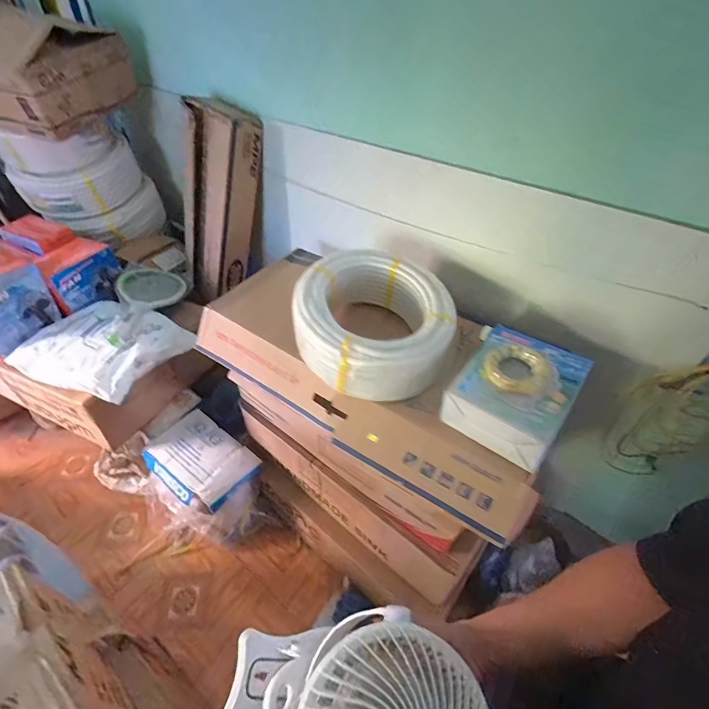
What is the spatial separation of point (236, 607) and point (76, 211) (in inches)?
66.86

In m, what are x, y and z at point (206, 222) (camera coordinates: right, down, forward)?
(-0.576, -0.512, 1.485)

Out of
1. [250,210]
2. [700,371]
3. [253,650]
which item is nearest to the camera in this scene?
[253,650]

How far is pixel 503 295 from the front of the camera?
1.14 meters

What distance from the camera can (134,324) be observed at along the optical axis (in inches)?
51.70

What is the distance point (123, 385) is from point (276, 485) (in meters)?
0.60

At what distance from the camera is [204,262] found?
5.161 ft

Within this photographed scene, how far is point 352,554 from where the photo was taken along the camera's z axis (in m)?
1.22

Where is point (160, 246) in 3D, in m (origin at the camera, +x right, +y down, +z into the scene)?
(-0.929, -0.516, 1.823)

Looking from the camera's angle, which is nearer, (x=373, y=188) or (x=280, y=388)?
(x=280, y=388)

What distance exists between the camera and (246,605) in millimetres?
1326

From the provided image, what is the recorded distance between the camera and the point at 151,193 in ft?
5.88

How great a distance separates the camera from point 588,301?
39.56 inches

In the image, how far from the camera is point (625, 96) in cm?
52.0

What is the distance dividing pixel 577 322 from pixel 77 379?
4.890ft

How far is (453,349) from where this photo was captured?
1.06 m

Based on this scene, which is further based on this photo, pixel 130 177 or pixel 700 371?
pixel 130 177

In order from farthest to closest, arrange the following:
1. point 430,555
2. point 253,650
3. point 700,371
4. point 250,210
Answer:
point 250,210 > point 430,555 > point 700,371 > point 253,650

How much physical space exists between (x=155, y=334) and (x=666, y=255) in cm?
144.8

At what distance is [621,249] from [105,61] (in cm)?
174.0

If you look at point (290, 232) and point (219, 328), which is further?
point (290, 232)

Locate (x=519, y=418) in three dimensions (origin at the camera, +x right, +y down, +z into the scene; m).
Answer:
(0.326, 0.125, 0.753)

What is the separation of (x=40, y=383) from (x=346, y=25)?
4.532ft
